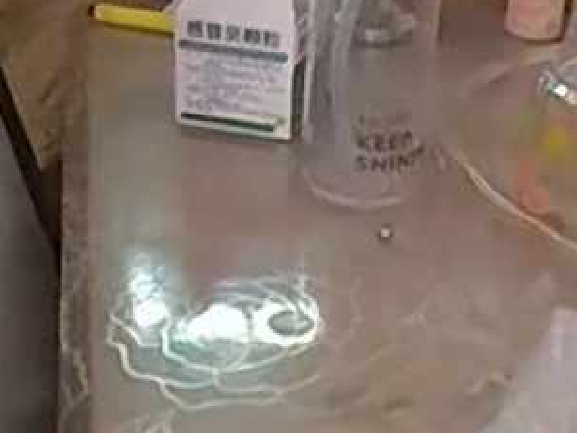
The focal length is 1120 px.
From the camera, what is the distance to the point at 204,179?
722 millimetres

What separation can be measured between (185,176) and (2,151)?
29.1 cm

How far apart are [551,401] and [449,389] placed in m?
0.146

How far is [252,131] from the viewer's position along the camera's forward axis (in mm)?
719

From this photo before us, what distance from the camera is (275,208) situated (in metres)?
0.736

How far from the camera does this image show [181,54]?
71.5 centimetres

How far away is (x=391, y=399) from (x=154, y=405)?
9.8cm

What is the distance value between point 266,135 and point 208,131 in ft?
0.127

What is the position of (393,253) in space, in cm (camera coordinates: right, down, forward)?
(5.9, 2.0, 62.3)

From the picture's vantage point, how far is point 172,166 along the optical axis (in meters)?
0.721

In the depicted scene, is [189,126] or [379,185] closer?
[379,185]

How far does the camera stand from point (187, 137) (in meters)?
0.724

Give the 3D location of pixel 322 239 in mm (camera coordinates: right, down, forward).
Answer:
(21, 14, 678)

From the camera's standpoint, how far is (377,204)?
641 millimetres

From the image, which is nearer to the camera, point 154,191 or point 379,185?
point 379,185

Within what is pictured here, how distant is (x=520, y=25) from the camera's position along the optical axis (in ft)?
2.993

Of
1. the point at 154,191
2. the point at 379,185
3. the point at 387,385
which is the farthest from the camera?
the point at 154,191

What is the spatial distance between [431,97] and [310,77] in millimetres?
107

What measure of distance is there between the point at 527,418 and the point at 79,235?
0.328 m

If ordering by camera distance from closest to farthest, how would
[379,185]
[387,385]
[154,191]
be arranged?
[387,385], [379,185], [154,191]

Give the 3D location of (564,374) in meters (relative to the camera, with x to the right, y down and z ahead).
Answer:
(0.084, 0.048, 0.337)

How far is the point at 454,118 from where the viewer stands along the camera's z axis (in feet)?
2.470
